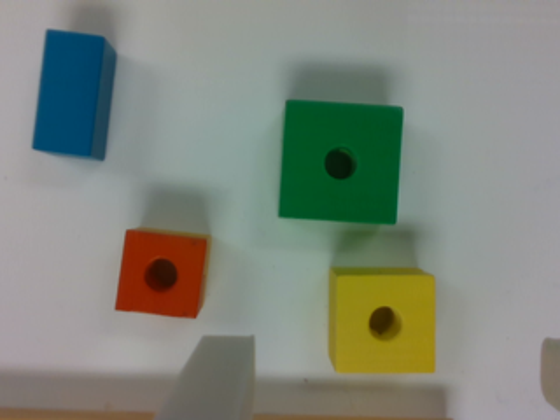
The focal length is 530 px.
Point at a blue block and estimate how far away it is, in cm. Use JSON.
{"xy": [79, 60], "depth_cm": 26.2}
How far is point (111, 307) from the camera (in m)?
0.289
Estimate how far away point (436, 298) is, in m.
0.296
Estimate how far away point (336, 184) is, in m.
0.263
